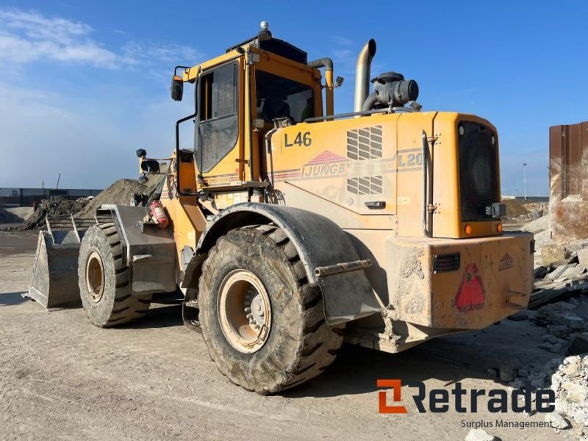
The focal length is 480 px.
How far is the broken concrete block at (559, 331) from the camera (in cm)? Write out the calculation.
Edge pixels: (547, 330), (569, 332)
Real size ≈ 27.8 cm
Size in pixels = √((569 − 547)² + (332 − 330)²) = 22 px
Depth = focal length × real size ÷ size in pixels = 480 × 27.8 ÷ 22 = 606.5 cm
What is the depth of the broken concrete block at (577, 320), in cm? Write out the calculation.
Edge pixels: (565, 319), (587, 323)
Real size ≈ 28.7 cm
Size in pixels = √((587 − 565)² + (323 − 319)²) = 22 px
Depth = focal length × real size ÷ size in pixels = 480 × 28.7 ÷ 22 = 626.2 cm
